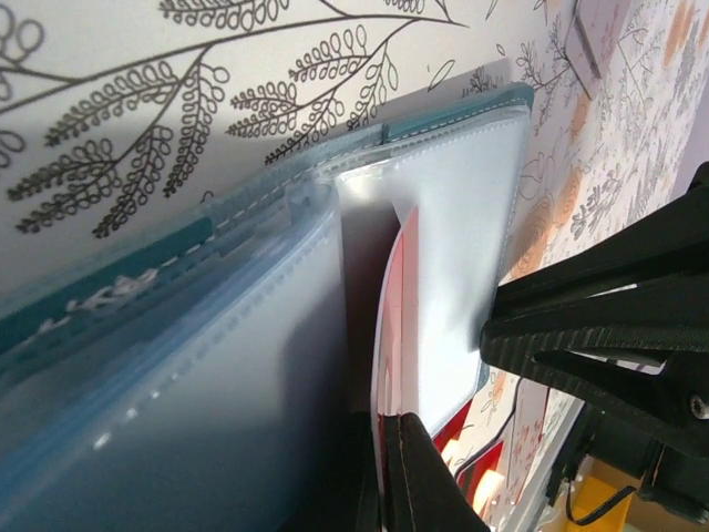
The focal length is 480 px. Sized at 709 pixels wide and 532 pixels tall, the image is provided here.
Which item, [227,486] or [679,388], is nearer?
[227,486]

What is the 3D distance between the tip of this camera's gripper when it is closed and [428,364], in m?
0.04

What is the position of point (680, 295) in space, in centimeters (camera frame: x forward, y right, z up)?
(11.8, 8.3, -0.8)

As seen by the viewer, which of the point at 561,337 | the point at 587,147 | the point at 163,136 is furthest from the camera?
the point at 587,147

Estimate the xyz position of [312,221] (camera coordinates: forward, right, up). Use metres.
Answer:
(0.074, -0.006, 0.007)

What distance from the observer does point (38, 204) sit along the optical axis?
1.95 inches

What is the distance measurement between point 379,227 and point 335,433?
0.04 meters

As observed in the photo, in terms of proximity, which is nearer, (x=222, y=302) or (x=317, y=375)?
(x=222, y=302)

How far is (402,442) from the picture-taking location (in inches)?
3.02

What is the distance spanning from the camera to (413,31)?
88 millimetres

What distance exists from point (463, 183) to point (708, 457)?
0.12 meters

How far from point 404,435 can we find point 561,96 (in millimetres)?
135

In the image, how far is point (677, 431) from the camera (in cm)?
13.7

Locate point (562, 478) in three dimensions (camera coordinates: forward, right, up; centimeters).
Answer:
(46.5, 20.7, -21.1)

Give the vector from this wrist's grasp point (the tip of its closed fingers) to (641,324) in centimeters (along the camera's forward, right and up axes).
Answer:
(2.3, 6.7, 1.9)

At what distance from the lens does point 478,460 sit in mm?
218

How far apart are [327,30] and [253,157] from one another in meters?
0.02

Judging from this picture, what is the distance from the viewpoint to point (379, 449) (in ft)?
0.26

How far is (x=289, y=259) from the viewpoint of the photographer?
70 millimetres

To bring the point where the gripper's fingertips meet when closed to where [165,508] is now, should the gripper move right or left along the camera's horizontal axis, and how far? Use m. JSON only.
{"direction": "left", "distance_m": 0.031}

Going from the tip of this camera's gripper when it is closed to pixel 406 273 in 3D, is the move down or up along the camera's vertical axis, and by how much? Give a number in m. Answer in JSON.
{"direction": "up", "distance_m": 0.033}

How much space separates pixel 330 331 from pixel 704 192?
0.409ft

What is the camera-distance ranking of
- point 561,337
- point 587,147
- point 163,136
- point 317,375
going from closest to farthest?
1. point 163,136
2. point 317,375
3. point 561,337
4. point 587,147

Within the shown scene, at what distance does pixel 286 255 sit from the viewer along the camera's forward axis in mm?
69

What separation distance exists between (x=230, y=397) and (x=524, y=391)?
218mm

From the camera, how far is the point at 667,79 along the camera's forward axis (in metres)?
0.31

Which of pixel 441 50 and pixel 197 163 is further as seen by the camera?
pixel 441 50
